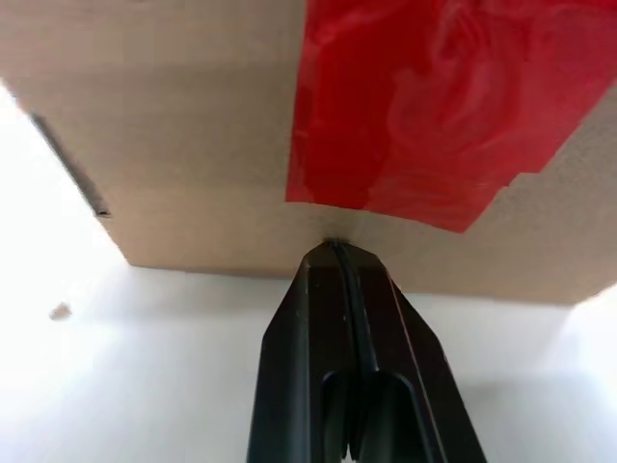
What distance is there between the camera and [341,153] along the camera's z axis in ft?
0.22

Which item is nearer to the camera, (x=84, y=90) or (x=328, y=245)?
(x=84, y=90)

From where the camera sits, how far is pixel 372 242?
0.295 feet

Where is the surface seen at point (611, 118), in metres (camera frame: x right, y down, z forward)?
(0.049, -0.018, 0.061)

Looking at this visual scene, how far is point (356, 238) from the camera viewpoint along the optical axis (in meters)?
0.09

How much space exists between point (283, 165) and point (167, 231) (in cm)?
3.8

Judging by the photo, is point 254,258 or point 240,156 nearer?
point 240,156

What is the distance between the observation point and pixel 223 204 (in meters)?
0.08

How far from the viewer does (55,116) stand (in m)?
0.07

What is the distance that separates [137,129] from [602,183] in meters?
0.09

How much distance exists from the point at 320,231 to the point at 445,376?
0.04 meters

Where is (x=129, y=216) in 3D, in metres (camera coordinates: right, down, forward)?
(-0.041, -0.004, 0.087)

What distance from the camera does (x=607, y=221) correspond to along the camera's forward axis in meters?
0.08

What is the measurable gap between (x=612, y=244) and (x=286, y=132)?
0.259 feet

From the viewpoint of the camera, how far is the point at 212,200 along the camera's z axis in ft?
0.26

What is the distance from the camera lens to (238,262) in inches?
3.94

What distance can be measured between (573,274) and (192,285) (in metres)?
0.10

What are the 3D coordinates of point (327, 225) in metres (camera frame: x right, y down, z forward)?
(0.004, -0.001, 0.085)

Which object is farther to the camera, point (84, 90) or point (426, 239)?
point (426, 239)

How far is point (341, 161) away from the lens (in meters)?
0.07

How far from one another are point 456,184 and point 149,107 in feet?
0.18
